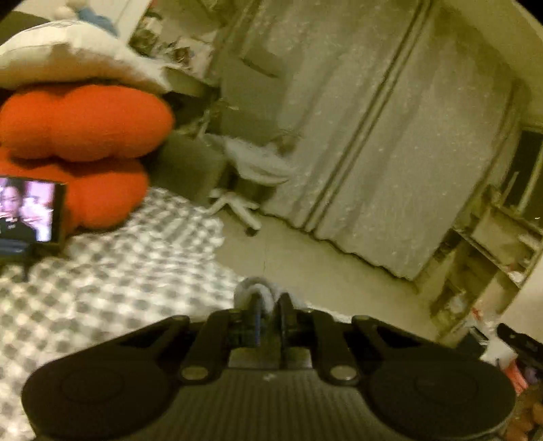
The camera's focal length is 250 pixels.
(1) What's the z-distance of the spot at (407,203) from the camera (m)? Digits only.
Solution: 1.84
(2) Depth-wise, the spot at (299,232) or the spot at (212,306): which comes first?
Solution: spot at (212,306)
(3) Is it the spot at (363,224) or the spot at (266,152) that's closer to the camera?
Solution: spot at (266,152)
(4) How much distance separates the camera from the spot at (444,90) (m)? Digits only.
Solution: 1.41
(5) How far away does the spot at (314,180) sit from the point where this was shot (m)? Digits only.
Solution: 1.84
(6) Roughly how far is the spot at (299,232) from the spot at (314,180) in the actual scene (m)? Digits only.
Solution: 0.42
